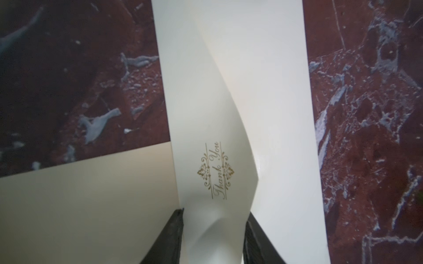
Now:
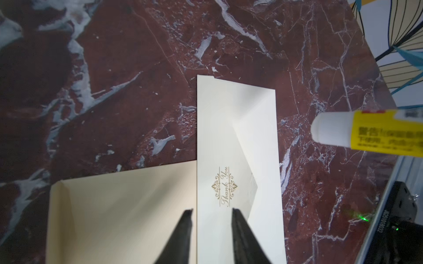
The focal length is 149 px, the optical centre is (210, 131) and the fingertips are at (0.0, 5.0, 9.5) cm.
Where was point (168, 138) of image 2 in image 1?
[108, 114]
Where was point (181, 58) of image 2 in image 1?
out of view
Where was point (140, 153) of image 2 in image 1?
[65, 141]
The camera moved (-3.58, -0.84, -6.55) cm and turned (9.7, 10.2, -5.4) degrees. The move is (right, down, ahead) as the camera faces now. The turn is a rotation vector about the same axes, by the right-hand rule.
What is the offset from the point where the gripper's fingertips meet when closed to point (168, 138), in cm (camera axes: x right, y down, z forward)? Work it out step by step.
Same point in image 1: (108, 114)
Lens distortion: small
With the camera's turn undone = (108, 114) rotated by (-9.7, -10.2, 5.4) degrees = (66, 126)
Parallax in x = 66 - 168 = -102 px
Pixels from centre = 66 - 210 = -144 px
Depth = (focal length · move right - pixels from centre · move ahead) / parallax = (149 · (-3.58) - (-144) · (-6.55)) / (-102) = (-533.42 - 943.2) / (-102) = -1476.62 / (-102) = 14.5 cm
Right of the camera = (x - centre x) · depth / focal length = (168 - 210) · 14.5 / 149 = -4.1 cm
Down from the camera = (y - centre y) · depth / focal length = (138 - 131) · 14.5 / 149 = 0.7 cm
From the fingertips = (right, down, depth) - fingertips = (-4.1, 0.7, 14.5) - (0.0, 5.0, 9.5) = (-4.1, -4.3, 5.0) cm
Would the fingertips close on that exact spot? no
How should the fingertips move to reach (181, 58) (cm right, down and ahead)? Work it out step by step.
Same point in image 1: out of view, so can't triangulate
Depth ≈ 16.0 cm
Right of the camera ≈ -3.2 cm
Down from the camera ≈ -7.4 cm
From the fingertips = (right, down, depth) - fingertips = (-3.2, -7.4, 16.0) - (0.0, 5.0, 9.5) = (-3.2, -12.4, 6.5) cm
Would the fingertips close on that exact spot? no
